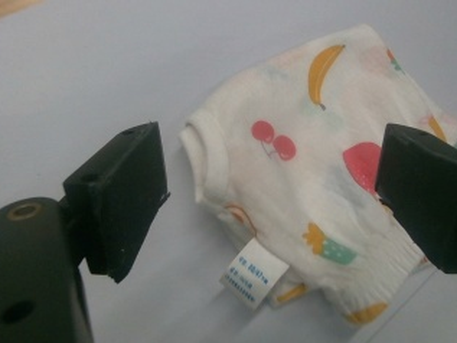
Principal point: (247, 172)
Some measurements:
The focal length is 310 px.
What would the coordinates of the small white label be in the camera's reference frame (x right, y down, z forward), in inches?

(0.1, 1.7, 5.3)

